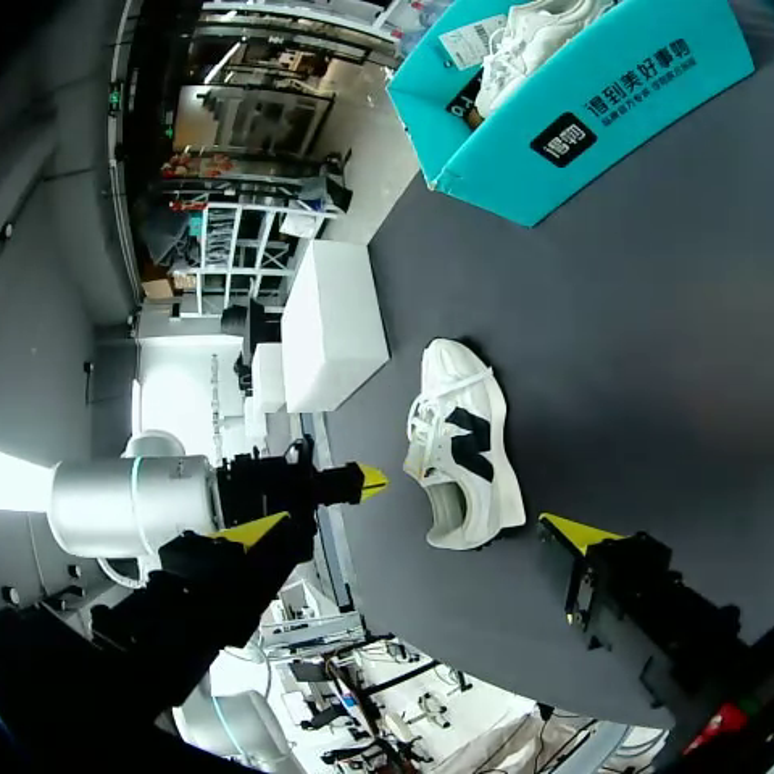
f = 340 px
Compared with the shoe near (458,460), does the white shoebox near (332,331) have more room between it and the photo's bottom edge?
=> yes
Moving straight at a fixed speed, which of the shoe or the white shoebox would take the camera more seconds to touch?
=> the white shoebox
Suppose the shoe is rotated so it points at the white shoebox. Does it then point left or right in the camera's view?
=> left
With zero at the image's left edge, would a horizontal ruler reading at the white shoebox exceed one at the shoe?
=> no
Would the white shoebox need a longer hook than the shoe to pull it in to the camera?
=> yes
